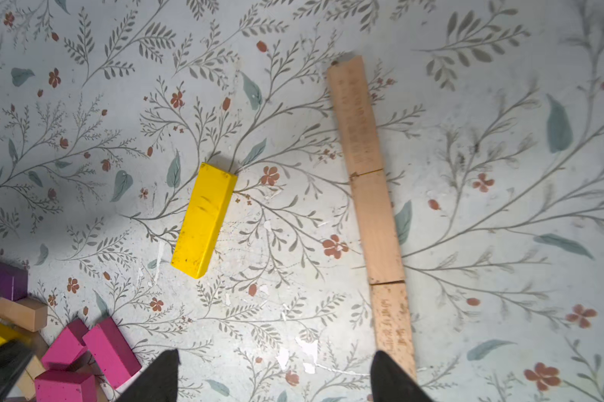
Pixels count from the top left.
(1) What advance is still needed to bring the fingertips level with the purple block located at x=1, y=278?
A: 16.4 centimetres
B: 9.2 centimetres
Solution: A
(2) Lateral shift needed to align the end effector with the purple block located at x=1, y=278?
A: right: 30.7 centimetres
B: left: 30.7 centimetres
Solution: B
